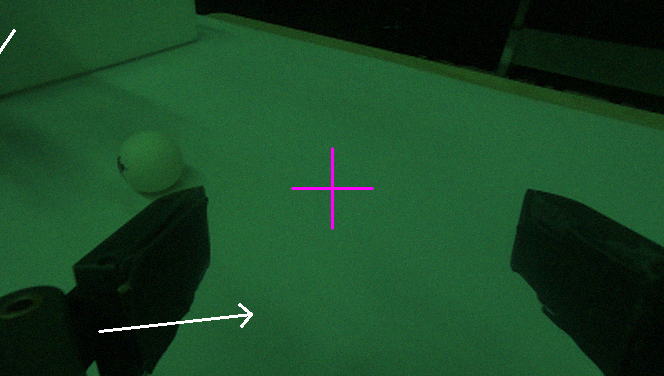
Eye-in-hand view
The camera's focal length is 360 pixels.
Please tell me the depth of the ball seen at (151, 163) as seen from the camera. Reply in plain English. The ball seen at (151, 163) sits 21.8 centimetres from the camera.
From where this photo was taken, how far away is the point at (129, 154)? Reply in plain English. From the viewpoint of this photo, the point at (129, 154) is 21.6 centimetres away.
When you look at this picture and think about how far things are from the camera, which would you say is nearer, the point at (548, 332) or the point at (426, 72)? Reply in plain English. Looking at the point at (548, 332) and the point at (426, 72), the camera sits closer to the point at (548, 332).
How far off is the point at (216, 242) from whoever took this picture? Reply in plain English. The scene depth at the point at (216, 242) is 20.8 centimetres.
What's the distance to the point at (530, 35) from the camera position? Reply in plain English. Seen from the camera, the point at (530, 35) lies at a depth of 147.6 centimetres.
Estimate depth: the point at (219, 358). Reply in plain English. The range from the camera to the point at (219, 358) is 15.6 centimetres.
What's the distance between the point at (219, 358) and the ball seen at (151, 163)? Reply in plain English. The ball seen at (151, 163) lies at a distance from the point at (219, 358) of about 12.5 centimetres.
